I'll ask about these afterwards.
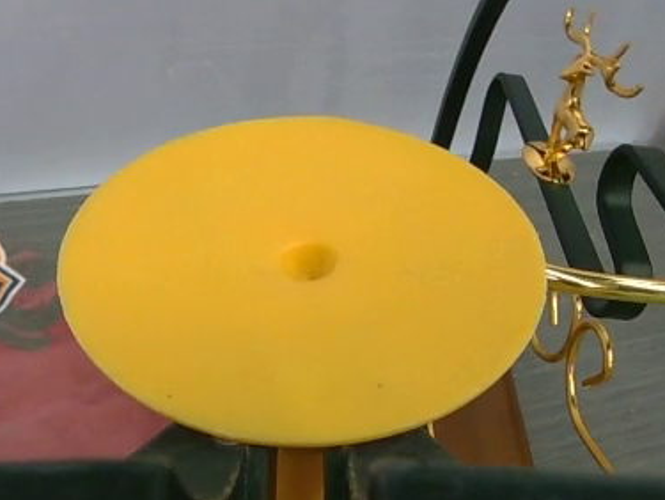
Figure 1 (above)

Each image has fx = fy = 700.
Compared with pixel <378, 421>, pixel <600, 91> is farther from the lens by 53.5 cm.
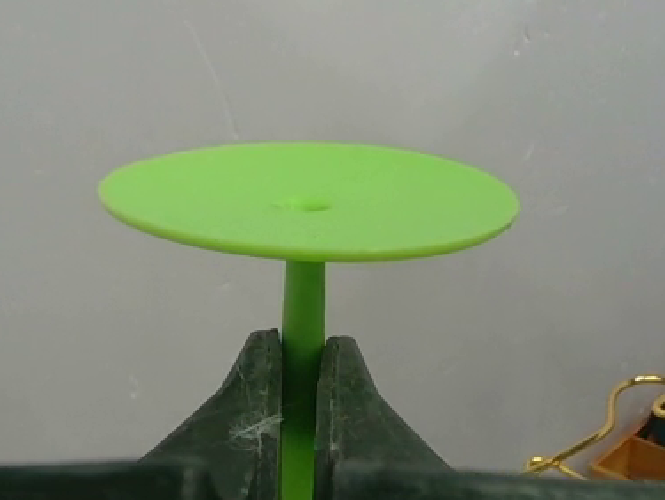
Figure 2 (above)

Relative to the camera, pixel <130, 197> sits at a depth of 12.0 cm.
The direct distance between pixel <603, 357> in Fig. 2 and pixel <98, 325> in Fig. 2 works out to 56.9 cm.
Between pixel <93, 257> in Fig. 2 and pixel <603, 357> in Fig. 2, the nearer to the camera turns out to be pixel <93, 257> in Fig. 2.
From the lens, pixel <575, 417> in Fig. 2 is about 71.6 cm away.
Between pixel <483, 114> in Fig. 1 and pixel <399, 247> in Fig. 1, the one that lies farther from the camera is pixel <483, 114> in Fig. 1.
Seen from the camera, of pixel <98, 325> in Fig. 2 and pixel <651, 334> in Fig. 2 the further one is pixel <651, 334> in Fig. 2.
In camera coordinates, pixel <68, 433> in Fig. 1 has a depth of 32.9 cm.
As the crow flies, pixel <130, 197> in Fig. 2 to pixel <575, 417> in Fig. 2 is 68.5 cm.
